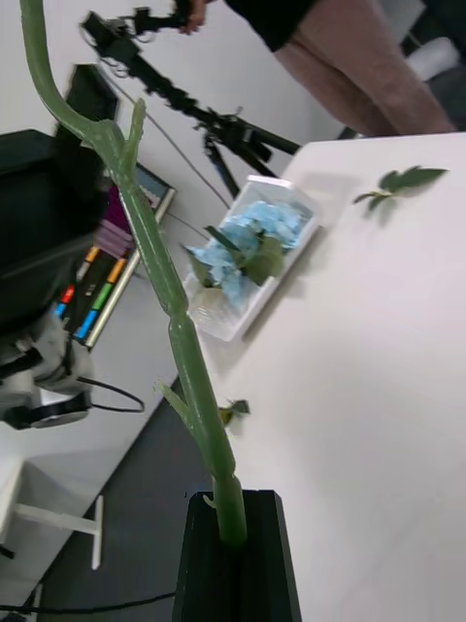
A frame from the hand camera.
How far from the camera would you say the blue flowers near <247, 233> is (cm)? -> About 83 cm from the camera.
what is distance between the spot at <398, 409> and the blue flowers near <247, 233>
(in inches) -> My estimate is 19 in.
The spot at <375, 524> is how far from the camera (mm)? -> I'd estimate 426 mm.
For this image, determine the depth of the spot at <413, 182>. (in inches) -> The camera is 25 in from the spot at <413, 182>.
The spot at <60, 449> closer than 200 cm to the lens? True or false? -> False.
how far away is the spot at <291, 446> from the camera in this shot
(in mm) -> The depth is 588 mm.
